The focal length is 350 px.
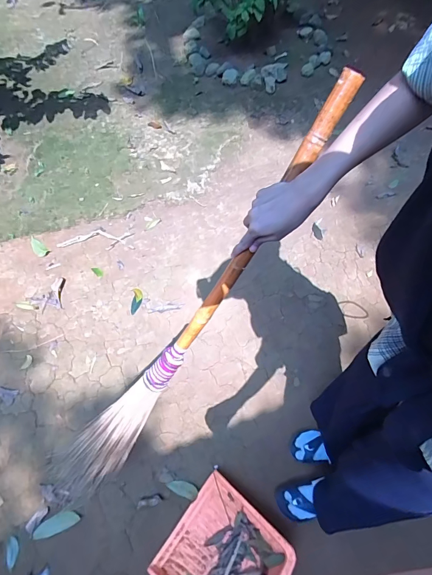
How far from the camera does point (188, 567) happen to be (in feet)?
3.149

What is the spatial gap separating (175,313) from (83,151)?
3.538 ft

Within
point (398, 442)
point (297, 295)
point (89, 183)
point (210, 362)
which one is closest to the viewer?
point (398, 442)

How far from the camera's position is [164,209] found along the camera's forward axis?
165.6 centimetres

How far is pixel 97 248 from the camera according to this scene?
1572 mm

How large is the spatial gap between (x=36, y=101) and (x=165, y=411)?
6.605 feet

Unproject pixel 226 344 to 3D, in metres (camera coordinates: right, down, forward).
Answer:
(0.038, 0.218, 1.324)

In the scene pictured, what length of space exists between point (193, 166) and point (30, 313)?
1012mm

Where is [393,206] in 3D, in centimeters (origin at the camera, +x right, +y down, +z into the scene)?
(83.7, -38.3, 165.1)

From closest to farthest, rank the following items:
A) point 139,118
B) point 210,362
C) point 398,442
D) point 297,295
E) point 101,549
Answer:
point 398,442 → point 101,549 → point 210,362 → point 297,295 → point 139,118

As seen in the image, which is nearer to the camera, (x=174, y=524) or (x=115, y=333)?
(x=174, y=524)

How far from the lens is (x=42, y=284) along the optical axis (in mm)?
1488

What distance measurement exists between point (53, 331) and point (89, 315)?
14.5cm

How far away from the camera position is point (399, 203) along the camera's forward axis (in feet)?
5.457

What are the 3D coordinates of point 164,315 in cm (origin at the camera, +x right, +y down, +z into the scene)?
(-20.4, 11.0, 139.0)

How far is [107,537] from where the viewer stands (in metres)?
1.026

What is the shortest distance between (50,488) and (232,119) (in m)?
1.855

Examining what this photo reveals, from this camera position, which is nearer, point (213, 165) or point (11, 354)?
point (11, 354)

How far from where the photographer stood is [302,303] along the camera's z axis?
1414 mm

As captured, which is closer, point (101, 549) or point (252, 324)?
point (101, 549)

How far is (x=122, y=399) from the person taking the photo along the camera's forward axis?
761 mm

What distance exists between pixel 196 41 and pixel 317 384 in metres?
2.185

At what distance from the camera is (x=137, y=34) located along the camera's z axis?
7.819 ft
